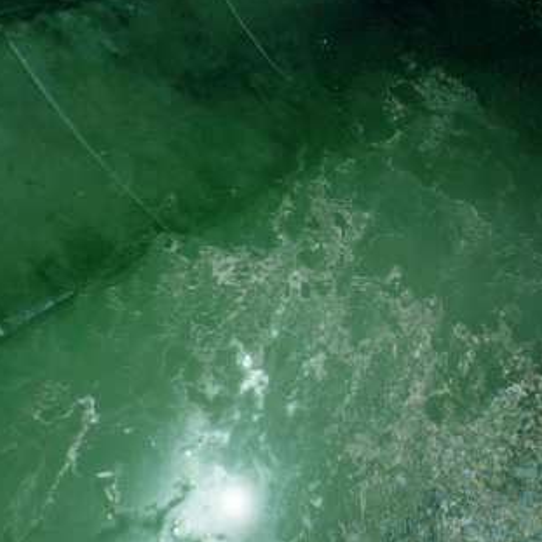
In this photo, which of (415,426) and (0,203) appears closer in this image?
(415,426)

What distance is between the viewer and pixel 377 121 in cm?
346

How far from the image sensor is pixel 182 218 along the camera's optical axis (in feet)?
9.25

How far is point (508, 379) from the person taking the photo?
2607 mm

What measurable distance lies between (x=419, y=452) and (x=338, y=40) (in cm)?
275

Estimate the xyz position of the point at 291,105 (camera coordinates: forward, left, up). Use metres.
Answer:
(3.37, -0.14, 1.01)

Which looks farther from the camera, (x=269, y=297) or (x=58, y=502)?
(x=269, y=297)

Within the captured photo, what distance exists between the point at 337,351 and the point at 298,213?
84 centimetres

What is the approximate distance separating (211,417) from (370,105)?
7.10 ft

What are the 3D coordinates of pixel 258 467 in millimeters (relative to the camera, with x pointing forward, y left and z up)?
(2307, 27, -775)

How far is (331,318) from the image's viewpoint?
2722 millimetres

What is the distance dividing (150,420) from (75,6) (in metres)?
2.17

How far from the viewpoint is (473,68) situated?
405 centimetres

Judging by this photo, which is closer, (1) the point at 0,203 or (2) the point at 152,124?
(1) the point at 0,203

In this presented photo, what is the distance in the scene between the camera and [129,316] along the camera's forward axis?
2.64m

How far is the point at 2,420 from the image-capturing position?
2.35m

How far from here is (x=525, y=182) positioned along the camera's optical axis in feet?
11.3

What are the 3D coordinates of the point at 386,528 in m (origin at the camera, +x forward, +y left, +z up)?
(2.20, -0.46, -1.01)

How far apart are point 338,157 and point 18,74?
66.4 inches

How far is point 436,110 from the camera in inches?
148

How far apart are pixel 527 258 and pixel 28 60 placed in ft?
9.27

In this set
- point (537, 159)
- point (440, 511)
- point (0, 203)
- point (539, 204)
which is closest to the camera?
point (440, 511)

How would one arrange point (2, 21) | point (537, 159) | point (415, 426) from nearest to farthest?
point (415, 426) → point (2, 21) → point (537, 159)
